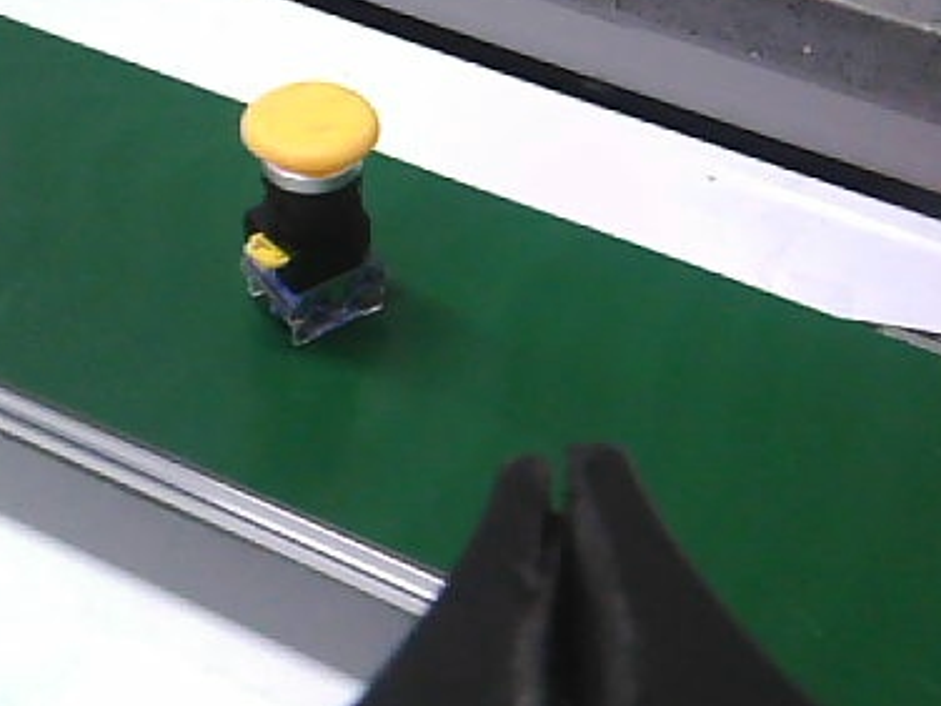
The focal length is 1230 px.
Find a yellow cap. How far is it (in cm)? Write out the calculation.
Pixel: (314, 128)
Endpoints: (241, 130), (379, 130)
Size in pixels = 379 − 241 = 138 px
Real size ≈ 3.7 cm
Depth = focal length × real size / size in pixels = 1230 × 3.7 / 138 = 33.0 cm
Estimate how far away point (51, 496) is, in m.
0.406
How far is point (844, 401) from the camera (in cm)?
38.2
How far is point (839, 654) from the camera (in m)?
0.319
